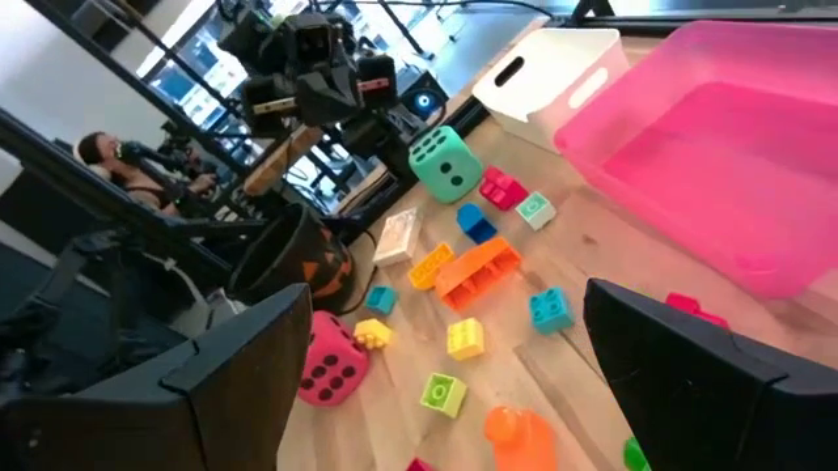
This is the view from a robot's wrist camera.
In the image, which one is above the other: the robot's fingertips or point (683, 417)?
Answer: the robot's fingertips
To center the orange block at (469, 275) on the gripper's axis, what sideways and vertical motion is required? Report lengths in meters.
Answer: 0.04 right and 0.15 down
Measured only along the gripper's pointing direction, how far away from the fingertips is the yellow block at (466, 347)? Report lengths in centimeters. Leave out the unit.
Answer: 26
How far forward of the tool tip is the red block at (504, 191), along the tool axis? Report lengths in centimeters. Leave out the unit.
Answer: 42
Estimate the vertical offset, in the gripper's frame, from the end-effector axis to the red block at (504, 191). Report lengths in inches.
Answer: 3 down
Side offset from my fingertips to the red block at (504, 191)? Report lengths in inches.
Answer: 4 right
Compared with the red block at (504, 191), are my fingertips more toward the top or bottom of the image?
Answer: bottom
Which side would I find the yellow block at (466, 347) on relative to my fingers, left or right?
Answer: right
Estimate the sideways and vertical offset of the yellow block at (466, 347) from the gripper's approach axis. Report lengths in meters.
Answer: 0.04 right and 0.20 down
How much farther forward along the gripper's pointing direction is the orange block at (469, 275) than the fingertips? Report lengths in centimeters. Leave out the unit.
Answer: 32
